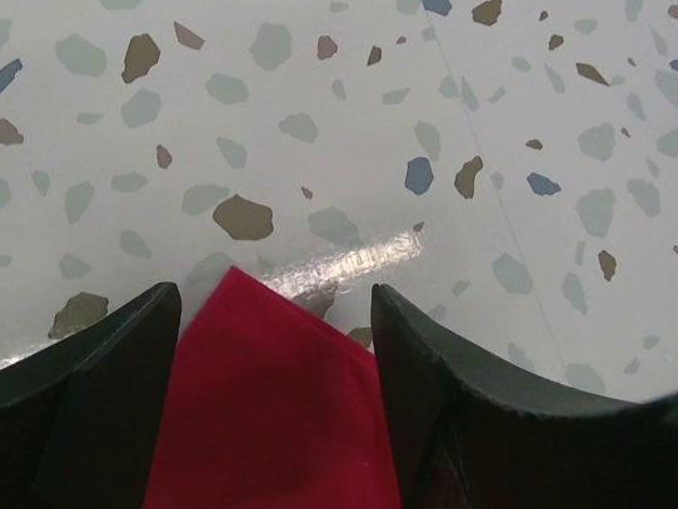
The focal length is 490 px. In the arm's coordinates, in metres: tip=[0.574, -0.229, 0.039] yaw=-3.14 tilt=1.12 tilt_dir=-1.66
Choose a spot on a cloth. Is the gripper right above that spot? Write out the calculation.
Cloth: at (274, 414)
Going straight down, the gripper lands at: (265, 299)
Error right in the picture ≈ 0.004 m
Error up in the picture ≈ -0.037 m
Picture right, in the arm's axes = (cos(yaw), sin(yaw)) = (cos(-3.14), sin(-3.14)) = (-1.000, -0.002)
Picture up, in the arm's axes = (-sin(yaw), cos(yaw)) = (0.002, -1.000)
Move = error right · picture right + error up · picture up = 0.004 · (-1.000, -0.002) + (-0.037) · (0.002, -1.000) = (-0.004, 0.037) m
New position = tip + move = (0.574, -0.229) + (-0.004, 0.037) = (0.570, -0.192) m
Length of the move = √((-0.004)² + 0.037²) = 0.037 m
Lined up (within 0.02 m)? 0.037 ≥ 0.02, so no
